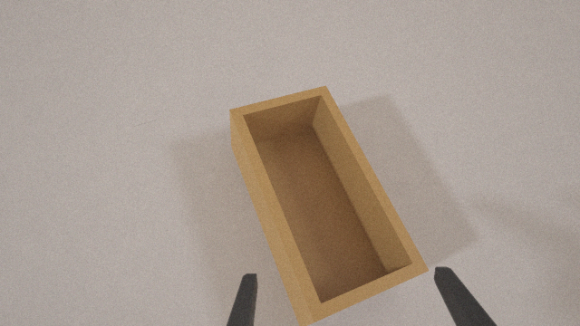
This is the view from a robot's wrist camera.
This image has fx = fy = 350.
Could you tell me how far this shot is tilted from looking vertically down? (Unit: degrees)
29
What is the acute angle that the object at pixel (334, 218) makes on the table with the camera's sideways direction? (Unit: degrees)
68
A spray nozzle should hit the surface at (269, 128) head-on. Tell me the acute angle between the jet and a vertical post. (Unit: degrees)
90
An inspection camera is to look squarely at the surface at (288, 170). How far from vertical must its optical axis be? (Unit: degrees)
0
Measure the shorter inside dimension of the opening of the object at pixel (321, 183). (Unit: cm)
4
